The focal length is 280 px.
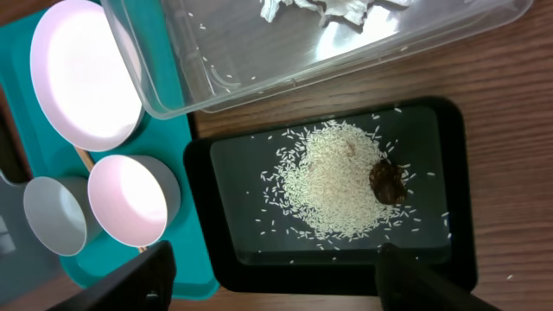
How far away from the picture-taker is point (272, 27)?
0.283 m

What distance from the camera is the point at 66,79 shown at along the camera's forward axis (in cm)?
38.3

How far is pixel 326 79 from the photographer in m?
0.282

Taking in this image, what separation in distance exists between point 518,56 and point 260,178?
26.5 cm

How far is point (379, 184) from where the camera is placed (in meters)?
0.268

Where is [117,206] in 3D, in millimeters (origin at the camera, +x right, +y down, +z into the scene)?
(-211, 70, 377)

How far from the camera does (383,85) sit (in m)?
0.269

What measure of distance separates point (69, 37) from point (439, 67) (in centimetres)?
43.9

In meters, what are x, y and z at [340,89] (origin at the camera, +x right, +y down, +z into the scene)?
(0.066, -0.065, 0.282)

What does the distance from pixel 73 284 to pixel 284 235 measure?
1.393 ft

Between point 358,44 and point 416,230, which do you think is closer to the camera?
point 358,44

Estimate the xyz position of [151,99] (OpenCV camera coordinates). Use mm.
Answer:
(-104, -46, 237)

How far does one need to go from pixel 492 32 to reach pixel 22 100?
60.0cm

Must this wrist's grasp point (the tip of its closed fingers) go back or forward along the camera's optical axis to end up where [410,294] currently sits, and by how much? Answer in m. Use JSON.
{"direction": "back", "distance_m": 0.023}

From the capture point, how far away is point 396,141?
10.77 inches

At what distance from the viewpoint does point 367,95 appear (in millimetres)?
275

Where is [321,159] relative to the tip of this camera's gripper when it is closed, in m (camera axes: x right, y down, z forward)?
(0.051, -0.030, 0.206)

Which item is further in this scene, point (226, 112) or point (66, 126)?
point (66, 126)

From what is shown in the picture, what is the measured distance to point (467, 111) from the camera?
0.827ft

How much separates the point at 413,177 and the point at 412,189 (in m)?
0.013

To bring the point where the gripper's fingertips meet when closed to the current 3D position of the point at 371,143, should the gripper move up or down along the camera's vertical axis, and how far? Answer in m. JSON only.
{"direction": "up", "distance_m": 0.045}

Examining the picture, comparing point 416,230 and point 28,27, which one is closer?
point 416,230

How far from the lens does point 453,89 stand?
0.252 meters

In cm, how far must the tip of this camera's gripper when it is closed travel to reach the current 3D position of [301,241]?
24.9

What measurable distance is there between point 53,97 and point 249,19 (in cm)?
30.6
